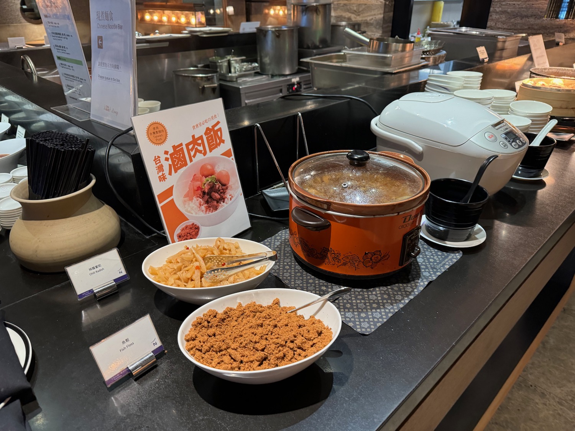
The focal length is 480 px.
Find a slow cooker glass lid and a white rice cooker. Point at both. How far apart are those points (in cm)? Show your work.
Slow cooker glass lid: at (357, 178), depth ≈ 95.7 cm
White rice cooker: at (451, 137), depth ≈ 110.8 cm
Difference in the image plane ≈ 25.9 cm
Depth difference = 110.8 - 95.7 = 15.1 cm
Total distance = √(difference in the image plane² + depth difference²) = √(25.9² + 15.1²) = 30.0 cm
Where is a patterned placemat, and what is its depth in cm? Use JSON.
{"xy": [367, 291], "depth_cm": 94.3}
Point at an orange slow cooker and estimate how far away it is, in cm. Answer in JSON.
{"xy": [356, 212], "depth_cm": 86.8}
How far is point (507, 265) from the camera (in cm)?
102.9
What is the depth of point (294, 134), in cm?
136.6
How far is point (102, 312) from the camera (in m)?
0.904
